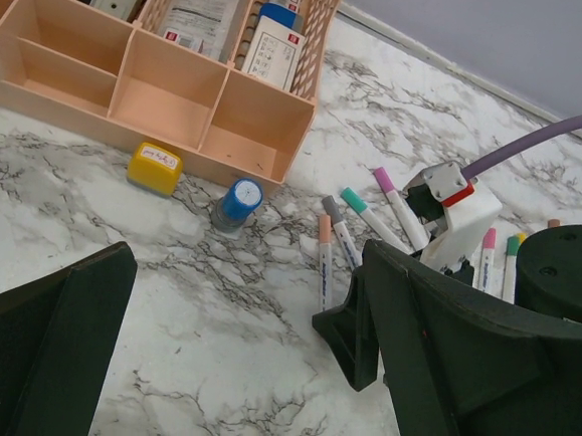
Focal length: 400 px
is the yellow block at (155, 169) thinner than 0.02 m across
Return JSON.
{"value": false}
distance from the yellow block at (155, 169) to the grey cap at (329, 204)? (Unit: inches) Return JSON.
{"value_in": 7.4}
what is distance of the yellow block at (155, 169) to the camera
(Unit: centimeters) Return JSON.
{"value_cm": 32.2}
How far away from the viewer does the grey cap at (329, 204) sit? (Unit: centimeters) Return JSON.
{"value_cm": 41.9}
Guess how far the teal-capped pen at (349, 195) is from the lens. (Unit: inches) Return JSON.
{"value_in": 17.0}
